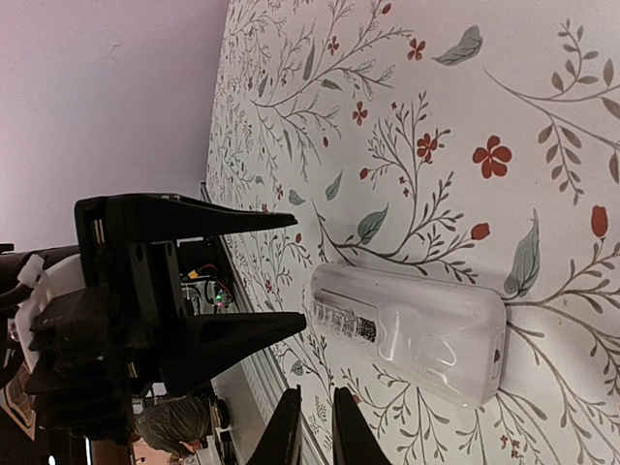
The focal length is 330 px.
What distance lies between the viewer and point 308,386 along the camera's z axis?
0.271 m

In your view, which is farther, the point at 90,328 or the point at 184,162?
the point at 184,162

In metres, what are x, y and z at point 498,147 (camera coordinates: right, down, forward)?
(0.070, -0.031, 0.108)

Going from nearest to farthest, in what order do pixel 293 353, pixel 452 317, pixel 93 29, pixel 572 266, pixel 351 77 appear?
pixel 572 266 → pixel 452 317 → pixel 351 77 → pixel 293 353 → pixel 93 29

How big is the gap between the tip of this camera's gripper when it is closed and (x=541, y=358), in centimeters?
8.2

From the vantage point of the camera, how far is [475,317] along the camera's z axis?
10.5 centimetres

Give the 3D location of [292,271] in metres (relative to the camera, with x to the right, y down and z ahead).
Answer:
(-0.017, 0.035, 0.284)

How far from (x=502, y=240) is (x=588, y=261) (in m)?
0.035

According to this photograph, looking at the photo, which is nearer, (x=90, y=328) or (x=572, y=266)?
(x=90, y=328)

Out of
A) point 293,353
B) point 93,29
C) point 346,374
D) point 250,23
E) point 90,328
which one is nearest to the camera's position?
point 90,328

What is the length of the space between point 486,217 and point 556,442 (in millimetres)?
94

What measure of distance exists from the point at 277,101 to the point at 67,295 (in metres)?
0.258

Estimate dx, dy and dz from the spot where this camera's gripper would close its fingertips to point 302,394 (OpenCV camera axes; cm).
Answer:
(-0.9, 9.9, 18.9)

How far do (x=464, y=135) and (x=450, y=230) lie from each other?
4.0 centimetres

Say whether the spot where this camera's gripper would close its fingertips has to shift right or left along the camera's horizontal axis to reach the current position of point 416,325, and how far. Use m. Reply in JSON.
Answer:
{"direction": "right", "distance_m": 0.041}

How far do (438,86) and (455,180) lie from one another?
43 mm

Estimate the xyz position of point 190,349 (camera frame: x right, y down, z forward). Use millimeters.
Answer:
(-59, 58, 148)

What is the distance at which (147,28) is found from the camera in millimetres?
486

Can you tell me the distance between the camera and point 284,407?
78 mm

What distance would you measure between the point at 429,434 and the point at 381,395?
1.68 inches

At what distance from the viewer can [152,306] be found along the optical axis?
14.3cm

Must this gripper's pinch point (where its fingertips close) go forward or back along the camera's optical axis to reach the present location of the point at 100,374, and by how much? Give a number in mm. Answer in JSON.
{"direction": "back", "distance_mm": 33}

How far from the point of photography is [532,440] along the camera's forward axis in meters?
0.091

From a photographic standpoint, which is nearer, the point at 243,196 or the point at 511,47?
the point at 511,47

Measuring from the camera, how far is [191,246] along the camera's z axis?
1.727ft

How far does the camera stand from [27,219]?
56.0 centimetres

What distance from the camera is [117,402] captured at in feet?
0.206
